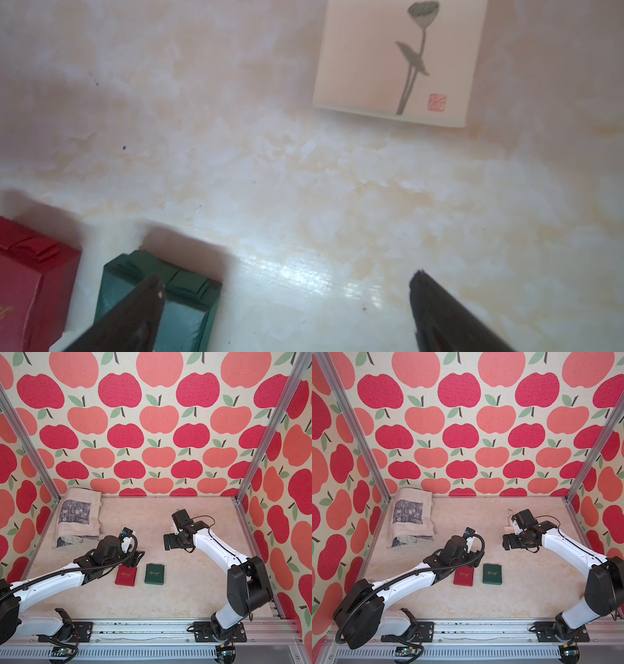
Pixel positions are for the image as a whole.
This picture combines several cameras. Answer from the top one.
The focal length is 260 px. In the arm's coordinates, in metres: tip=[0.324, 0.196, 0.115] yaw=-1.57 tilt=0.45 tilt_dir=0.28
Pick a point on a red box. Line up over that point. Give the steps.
Red box: at (5, 291)
Going straight down, the gripper lands at: (303, 210)
Error right in the picture ≈ -0.223 m
Error up in the picture ≈ -0.059 m
Picture right, in the arm's axes = (cos(yaw), sin(yaw)) = (cos(-1.57), sin(-1.57)) = (0.001, -1.000)
Picture up, in the arm's axes = (-sin(yaw), cos(yaw)) = (1.000, 0.001)
Move = error right · picture right + error up · picture up = -0.223 · (0.001, -1.000) + (-0.059) · (1.000, 0.001) = (-0.059, 0.223) m
Goal = tip + move = (0.324, 0.196) + (-0.059, 0.223) = (0.265, 0.419) m
Length of the move = √((-0.059)² + 0.223²) = 0.231 m
Lined up before moving (within 0.02 m)? 0.231 ≥ 0.02, so no
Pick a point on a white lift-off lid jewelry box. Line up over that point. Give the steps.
White lift-off lid jewelry box: at (402, 36)
Going straight down, the gripper lands at: (303, 210)
Error right in the picture ≈ 0.059 m
Error up in the picture ≈ 0.108 m
Picture right, in the arm's axes = (cos(yaw), sin(yaw)) = (cos(-1.57), sin(-1.57)) = (0.001, -1.000)
Picture up, in the arm's axes = (-sin(yaw), cos(yaw)) = (1.000, 0.001)
Move = error right · picture right + error up · picture up = 0.059 · (0.001, -1.000) + 0.108 · (1.000, 0.001) = (0.108, -0.059) m
Goal = tip + move = (0.324, 0.196) + (0.108, -0.059) = (0.432, 0.137) m
Length of the move = √(0.108² + (-0.059)²) = 0.123 m
Lined up before moving (within 0.02 m)? 0.123 ≥ 0.02, so no
